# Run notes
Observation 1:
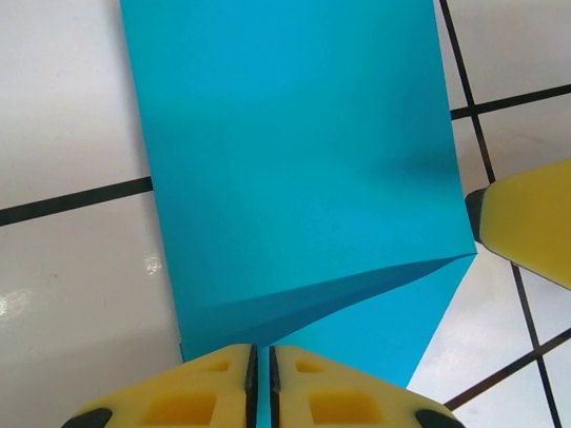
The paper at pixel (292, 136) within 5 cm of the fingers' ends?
No.
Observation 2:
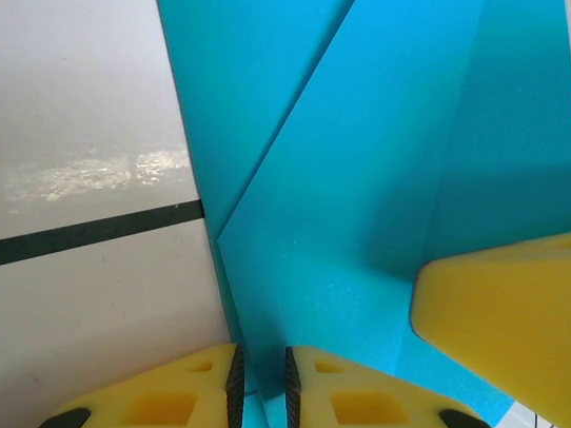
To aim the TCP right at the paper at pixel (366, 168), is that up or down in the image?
Up.
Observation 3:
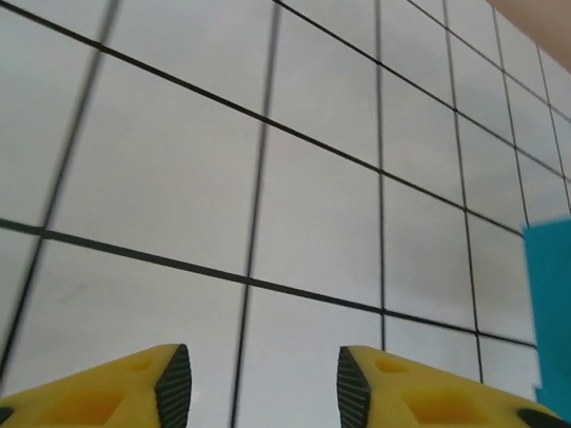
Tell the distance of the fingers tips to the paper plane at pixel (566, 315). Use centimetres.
21.3 cm.
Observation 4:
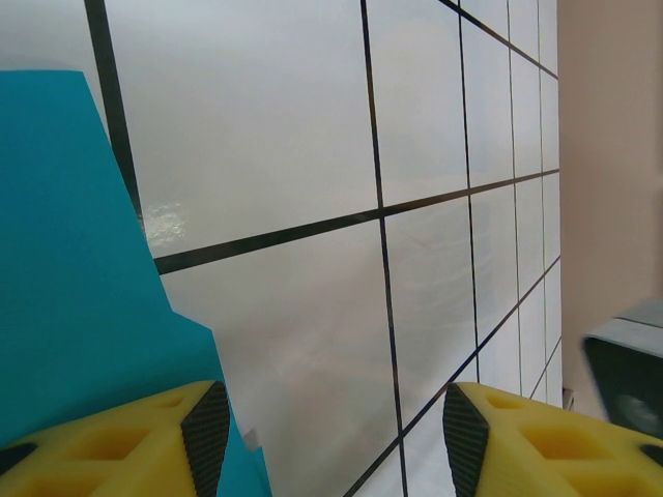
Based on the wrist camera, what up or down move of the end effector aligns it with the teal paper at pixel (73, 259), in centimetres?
Up 3.6 cm.
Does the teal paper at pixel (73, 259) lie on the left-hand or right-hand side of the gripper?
Left.
